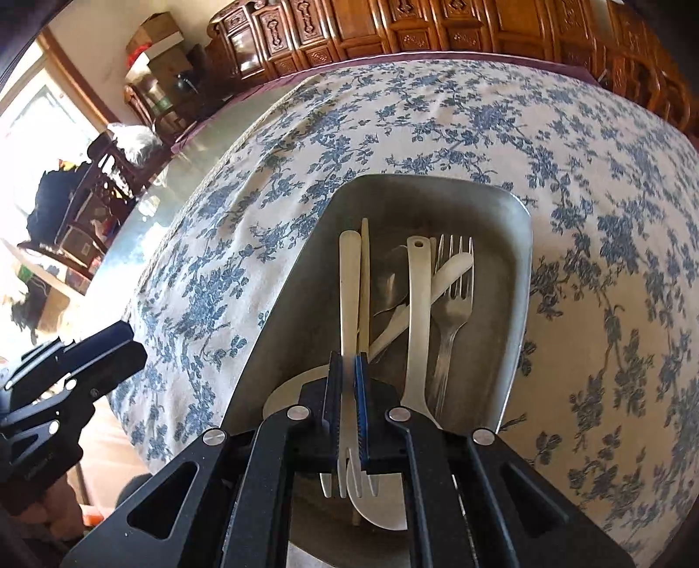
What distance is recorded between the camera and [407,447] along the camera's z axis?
0.219 feet

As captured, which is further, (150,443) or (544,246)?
(150,443)

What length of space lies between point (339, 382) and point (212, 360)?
0.157 metres

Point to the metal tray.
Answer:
(520, 280)

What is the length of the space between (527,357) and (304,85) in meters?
0.659

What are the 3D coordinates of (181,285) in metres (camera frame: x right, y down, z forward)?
(-0.195, -0.011, 0.272)

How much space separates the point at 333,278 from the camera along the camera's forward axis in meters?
0.180

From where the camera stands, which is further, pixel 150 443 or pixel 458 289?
pixel 150 443

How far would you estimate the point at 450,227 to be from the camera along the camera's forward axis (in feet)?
0.559

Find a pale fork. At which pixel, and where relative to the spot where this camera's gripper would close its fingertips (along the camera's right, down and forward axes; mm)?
(350, 306), offset (0, -30, 11)

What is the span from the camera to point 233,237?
0.894 feet

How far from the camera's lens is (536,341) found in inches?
5.31

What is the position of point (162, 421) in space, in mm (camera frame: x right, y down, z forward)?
(-183, 125, 196)

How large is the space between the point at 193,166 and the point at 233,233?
0.350 meters

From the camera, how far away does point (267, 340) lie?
0.139 meters

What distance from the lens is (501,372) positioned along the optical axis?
133 mm

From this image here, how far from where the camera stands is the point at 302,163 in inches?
11.73

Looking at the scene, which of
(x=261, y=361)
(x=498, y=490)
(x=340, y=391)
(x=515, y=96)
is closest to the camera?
(x=498, y=490)

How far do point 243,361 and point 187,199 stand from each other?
1.146 ft
